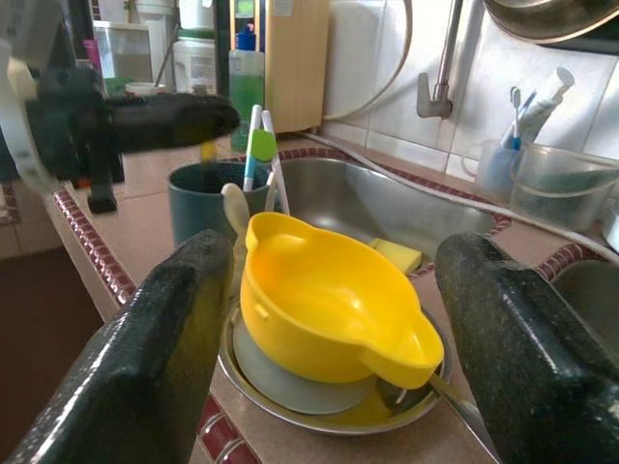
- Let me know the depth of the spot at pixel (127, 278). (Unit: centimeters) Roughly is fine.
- approx. 34 centimeters
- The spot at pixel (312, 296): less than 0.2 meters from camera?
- no
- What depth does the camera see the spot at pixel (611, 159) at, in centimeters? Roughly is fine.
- approx. 48 centimeters
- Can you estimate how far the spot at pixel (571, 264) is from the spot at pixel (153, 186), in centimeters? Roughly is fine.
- approx. 54 centimeters
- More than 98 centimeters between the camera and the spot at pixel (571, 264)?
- no
